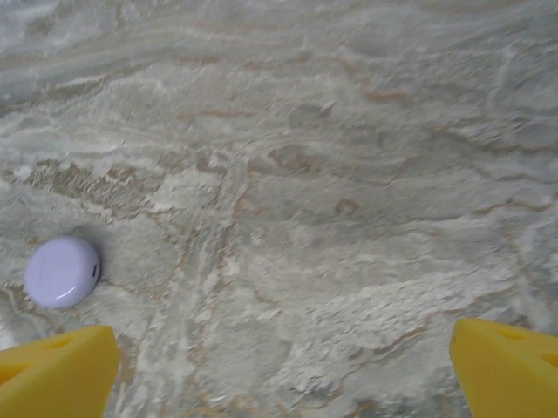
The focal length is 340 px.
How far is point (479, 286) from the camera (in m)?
0.202
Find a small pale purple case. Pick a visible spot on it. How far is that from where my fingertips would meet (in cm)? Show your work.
Where the fingertips would meet: pixel (284, 338), depth ≈ 9.3 cm
Small pale purple case: pixel (63, 269), depth ≈ 22.7 cm
Ahead = object depth - fingertip depth = 22.7 - 9.3 = 13.4 cm
Right of the fingertips ≈ -14.7 cm
Down from the fingertips ≈ 0.5 cm
Distance = √(ahead² + right² + down²) = √(13.4² + (-14.7)² + 0.5²) = 19.9 cm
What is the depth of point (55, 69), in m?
0.315
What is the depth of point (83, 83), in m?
0.305
